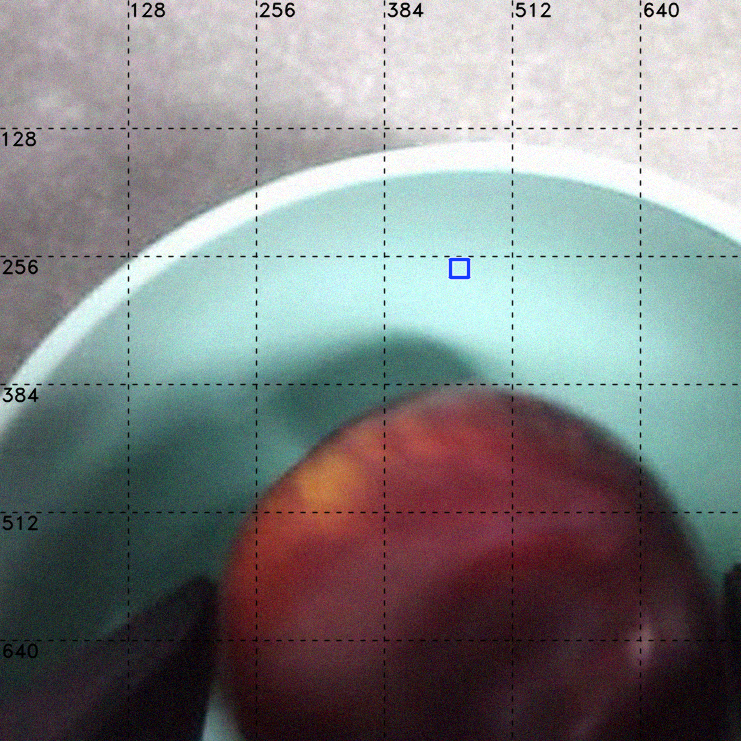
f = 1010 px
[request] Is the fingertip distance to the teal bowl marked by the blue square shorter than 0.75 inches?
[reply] no
